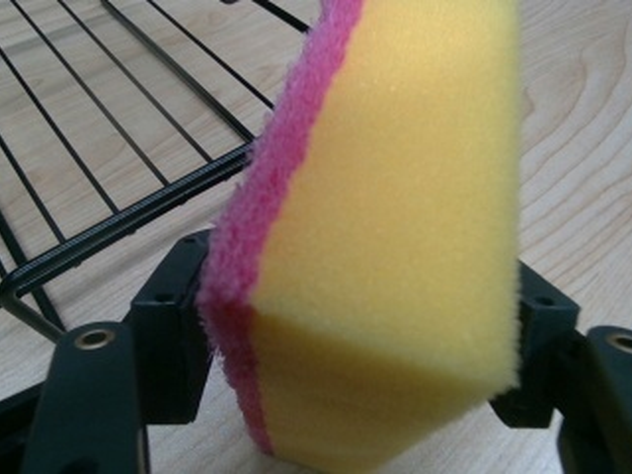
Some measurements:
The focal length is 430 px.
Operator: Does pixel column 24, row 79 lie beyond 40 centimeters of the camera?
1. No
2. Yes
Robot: 1
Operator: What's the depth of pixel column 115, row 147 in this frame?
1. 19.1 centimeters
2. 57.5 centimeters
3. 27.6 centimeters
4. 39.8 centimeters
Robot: 1
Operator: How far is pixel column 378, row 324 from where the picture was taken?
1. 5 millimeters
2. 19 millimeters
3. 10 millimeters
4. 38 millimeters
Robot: 4
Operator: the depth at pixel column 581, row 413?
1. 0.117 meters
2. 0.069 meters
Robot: 2
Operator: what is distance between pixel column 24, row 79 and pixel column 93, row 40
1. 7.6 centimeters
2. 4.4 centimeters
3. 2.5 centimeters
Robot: 2
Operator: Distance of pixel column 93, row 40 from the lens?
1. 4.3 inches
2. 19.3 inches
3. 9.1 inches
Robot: 3
